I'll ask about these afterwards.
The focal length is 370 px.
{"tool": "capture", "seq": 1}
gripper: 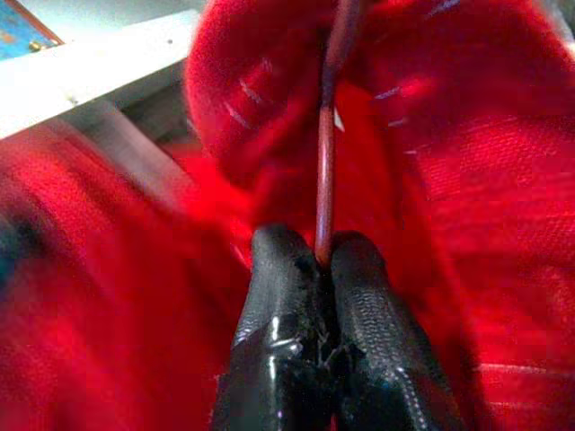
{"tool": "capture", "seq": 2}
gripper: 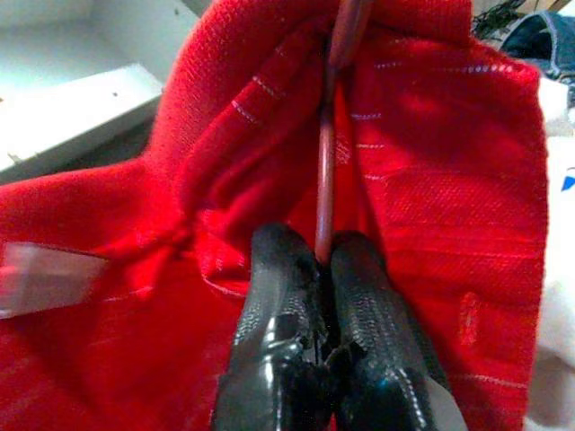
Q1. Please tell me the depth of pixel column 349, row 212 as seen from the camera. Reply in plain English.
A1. Pixel column 349, row 212 has a depth from the camera of 101 mm.

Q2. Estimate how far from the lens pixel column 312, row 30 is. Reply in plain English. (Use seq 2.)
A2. Looking through the camera, pixel column 312, row 30 is about 85 mm away.

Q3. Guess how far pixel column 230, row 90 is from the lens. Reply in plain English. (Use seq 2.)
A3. The distance from the camera to pixel column 230, row 90 is 90 mm.

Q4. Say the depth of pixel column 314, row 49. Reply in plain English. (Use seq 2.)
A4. Pixel column 314, row 49 appears at a camera distance of 88 mm.

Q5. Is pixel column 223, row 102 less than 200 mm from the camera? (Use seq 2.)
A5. yes

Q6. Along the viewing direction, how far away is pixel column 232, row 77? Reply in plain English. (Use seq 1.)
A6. The z-distance from the camera to pixel column 232, row 77 is 97 mm.

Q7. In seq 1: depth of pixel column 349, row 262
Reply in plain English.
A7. The estimated depth of pixel column 349, row 262 from the camera is 77 mm.

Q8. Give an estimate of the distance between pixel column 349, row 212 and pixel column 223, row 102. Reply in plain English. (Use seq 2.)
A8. The distance from pixel column 349, row 212 to pixel column 223, row 102 is 44 mm.

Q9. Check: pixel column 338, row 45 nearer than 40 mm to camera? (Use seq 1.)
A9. no

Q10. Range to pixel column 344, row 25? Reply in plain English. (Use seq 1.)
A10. Pixel column 344, row 25 sits 82 mm from the camera.

